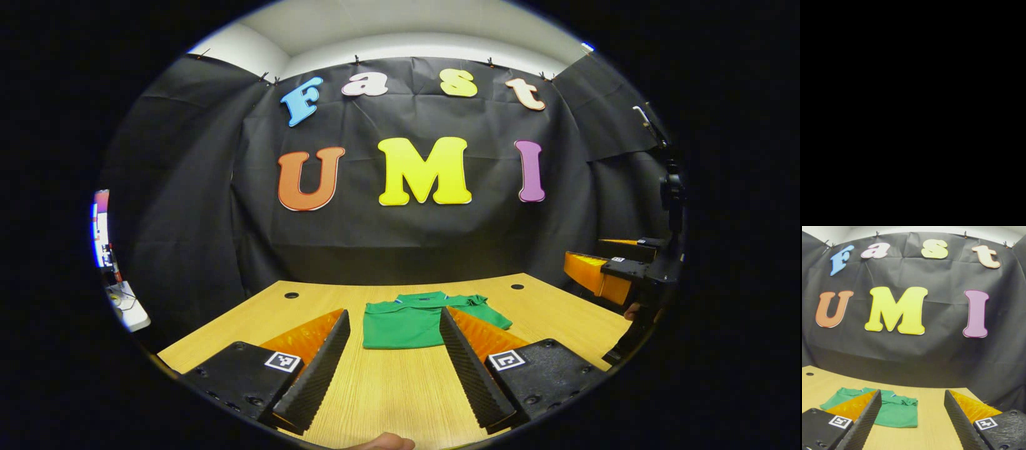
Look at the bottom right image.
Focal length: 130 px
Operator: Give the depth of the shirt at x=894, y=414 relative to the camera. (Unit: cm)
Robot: 41 cm.
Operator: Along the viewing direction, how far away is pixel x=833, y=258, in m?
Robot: 0.81 m.
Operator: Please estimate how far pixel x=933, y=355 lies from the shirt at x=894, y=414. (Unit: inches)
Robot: 16 in.
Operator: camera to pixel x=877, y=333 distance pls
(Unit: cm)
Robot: 71 cm.
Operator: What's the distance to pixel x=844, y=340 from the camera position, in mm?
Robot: 709 mm.
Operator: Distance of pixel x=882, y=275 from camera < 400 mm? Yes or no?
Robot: No.
